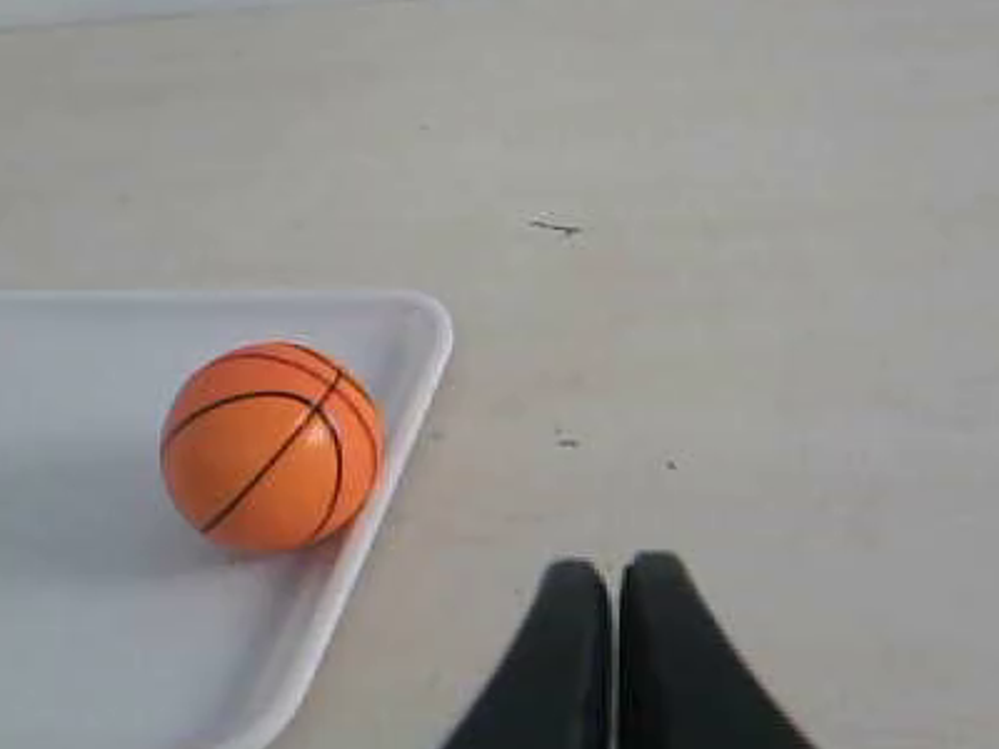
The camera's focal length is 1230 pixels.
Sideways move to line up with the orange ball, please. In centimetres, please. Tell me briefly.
Should be 8.6 cm left.

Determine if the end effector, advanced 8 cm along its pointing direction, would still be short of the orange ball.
Yes.

